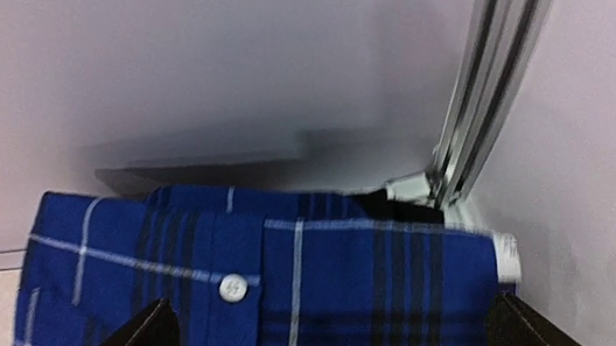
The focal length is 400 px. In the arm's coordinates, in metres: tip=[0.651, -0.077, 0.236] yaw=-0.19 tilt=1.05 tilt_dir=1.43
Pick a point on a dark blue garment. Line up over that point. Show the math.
Dark blue garment: at (358, 308)
Where the gripper would land: (351, 342)
Gap right in the picture ~ 0.004 m
Gap up in the picture ~ 0.016 m
Picture right, in the arm's axes = (cos(yaw), sin(yaw)) = (cos(-0.19), sin(-0.19)) = (0.982, -0.189)
Picture up, in the arm's axes = (-sin(yaw), cos(yaw)) = (0.189, 0.982)
Move = gap right * picture right + gap up * picture up = 0.004 * (0.982, -0.189) + 0.016 * (0.189, 0.982) = (0.007, 0.015) m
Target = tip + move = (0.651, -0.077) + (0.007, 0.015) = (0.658, -0.062) m
Distance to move = sqrt(0.007**2 + 0.015**2) = 0.017 m
Lined up before the move (within 0.02 m)? 0.017 < 0.02, so yes
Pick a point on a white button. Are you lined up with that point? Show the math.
White button: at (235, 284)
Where the gripper would land: (351, 342)
Gap right in the picture ~ -0.054 m
Gap up in the picture ~ 0.027 m
Picture right, in the arm's axes = (cos(yaw), sin(yaw)) = (cos(-0.19), sin(-0.19)) = (0.982, -0.189)
Picture up, in the arm's axes = (-sin(yaw), cos(yaw)) = (0.189, 0.982)
Move = gap right * picture right + gap up * picture up = -0.054 * (0.982, -0.189) + 0.027 * (0.189, 0.982) = (-0.048, 0.037) m
Target = tip + move = (0.651, -0.077) + (-0.048, 0.037) = (0.603, -0.040) m
Distance to move = sqrt((-0.048)**2 + 0.037**2) = 0.061 m
Lined up (within 0.02 m)? 0.061 >= 0.02, so no
